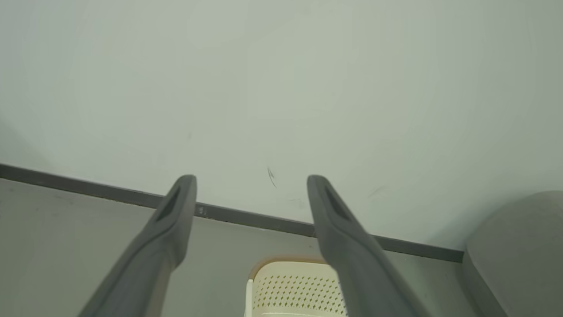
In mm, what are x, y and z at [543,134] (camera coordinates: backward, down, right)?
(-581, -48, 521)

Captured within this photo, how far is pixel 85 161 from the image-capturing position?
0.596 metres

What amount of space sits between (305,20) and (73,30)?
1.285 ft

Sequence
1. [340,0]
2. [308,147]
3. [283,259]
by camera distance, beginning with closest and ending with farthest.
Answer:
[340,0], [283,259], [308,147]

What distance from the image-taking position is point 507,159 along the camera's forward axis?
24.33 inches

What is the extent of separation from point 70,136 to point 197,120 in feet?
0.936

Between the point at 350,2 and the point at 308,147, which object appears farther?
the point at 308,147

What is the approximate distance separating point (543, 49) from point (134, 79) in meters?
0.707

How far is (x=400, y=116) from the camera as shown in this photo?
55.0 centimetres

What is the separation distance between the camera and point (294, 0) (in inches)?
16.51

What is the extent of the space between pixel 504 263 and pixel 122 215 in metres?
0.830

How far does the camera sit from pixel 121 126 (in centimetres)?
54.4

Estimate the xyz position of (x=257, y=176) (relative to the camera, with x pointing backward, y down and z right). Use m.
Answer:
(-0.635, 0.042, -0.055)

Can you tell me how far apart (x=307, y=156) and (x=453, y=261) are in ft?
1.761

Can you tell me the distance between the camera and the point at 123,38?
0.443 metres

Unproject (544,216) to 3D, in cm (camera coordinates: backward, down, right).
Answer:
(-56.3, 11.1, 50.2)

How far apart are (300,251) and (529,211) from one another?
47.7 centimetres

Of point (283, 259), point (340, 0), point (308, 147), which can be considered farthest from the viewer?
point (308, 147)

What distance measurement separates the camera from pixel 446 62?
19.14 inches

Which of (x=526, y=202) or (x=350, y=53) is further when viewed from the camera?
(x=526, y=202)

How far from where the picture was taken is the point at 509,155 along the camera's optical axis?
61.2 cm

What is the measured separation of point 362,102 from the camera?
0.531 meters

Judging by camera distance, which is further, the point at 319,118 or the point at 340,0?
the point at 319,118
